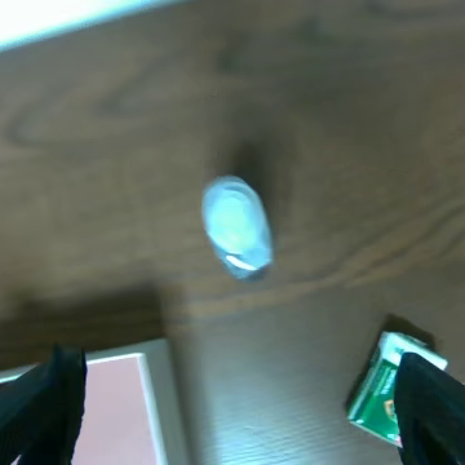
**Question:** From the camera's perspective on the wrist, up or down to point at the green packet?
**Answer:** down

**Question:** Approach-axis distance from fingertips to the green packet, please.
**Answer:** about 0.192 m

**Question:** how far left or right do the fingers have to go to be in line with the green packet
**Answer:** right 0.116 m

